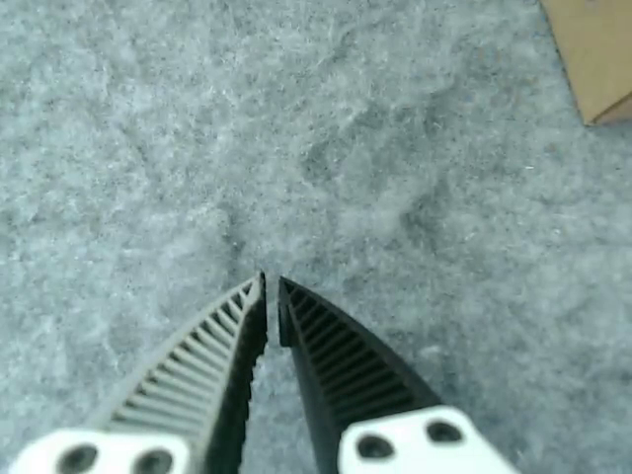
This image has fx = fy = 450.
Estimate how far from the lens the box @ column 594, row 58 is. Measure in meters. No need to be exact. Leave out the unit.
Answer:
0.16
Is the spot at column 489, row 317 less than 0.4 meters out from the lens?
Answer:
yes
